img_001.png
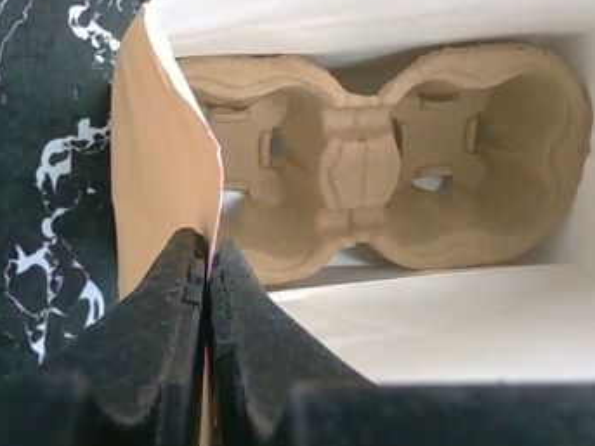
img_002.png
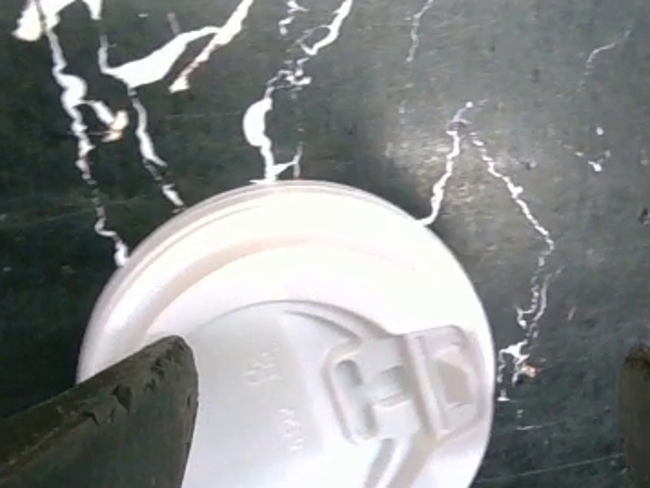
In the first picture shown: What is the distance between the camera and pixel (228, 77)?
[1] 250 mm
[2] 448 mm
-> 1
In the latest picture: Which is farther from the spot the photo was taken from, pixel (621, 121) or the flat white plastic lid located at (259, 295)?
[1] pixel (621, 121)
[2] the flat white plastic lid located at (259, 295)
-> 1
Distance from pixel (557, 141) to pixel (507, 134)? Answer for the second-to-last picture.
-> 19 mm.
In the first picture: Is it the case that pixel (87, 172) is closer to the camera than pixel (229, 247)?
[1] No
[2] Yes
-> 1
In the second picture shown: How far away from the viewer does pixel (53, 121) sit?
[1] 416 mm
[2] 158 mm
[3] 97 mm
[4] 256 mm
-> 2
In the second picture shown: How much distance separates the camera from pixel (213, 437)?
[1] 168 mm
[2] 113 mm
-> 1
